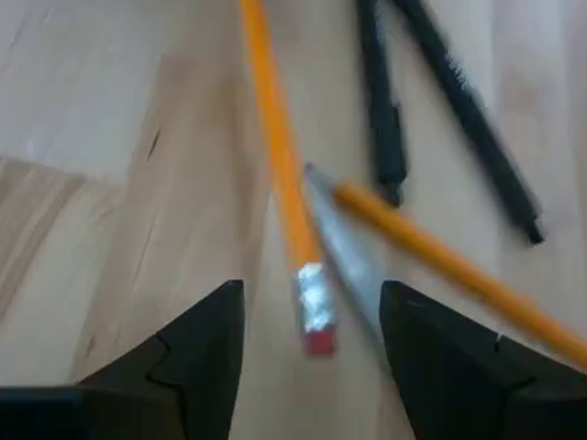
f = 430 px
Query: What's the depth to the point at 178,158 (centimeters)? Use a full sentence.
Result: The depth of the point at 178,158 is 14.8 centimeters.
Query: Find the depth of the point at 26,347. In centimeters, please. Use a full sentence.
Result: The point at 26,347 appears at a camera distance of 11.3 centimeters.
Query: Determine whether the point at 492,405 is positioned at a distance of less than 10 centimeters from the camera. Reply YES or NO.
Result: YES
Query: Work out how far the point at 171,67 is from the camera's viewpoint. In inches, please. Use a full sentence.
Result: From where the picture was taken, the point at 171,67 is about 6.3 inches away.
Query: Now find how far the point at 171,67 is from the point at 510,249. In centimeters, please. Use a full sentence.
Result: distance from the point at 510,249 to the point at 171,67 is roughly 14.8 centimeters
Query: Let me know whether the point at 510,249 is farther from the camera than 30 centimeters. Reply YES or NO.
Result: NO
